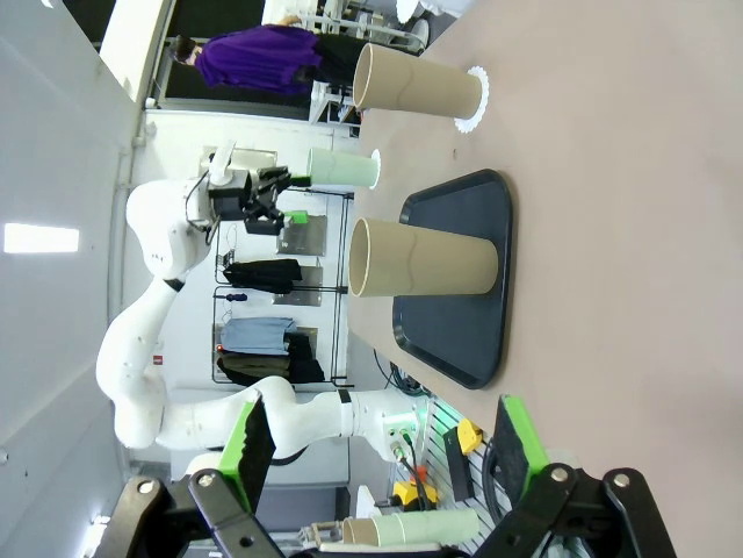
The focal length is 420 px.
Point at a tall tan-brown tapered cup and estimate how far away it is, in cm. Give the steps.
Pixel: (398, 258)
Edge pixels: (423, 228), (423, 294)
Size in pixels = 294 − 228 = 66 px
True size ≈ 7.2 cm
Distance = focal length × true size / size in pixels = 420 × 7.2 / 66 = 45.8 cm
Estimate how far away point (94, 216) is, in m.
3.036
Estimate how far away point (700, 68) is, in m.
0.204
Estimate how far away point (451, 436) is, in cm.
81.0
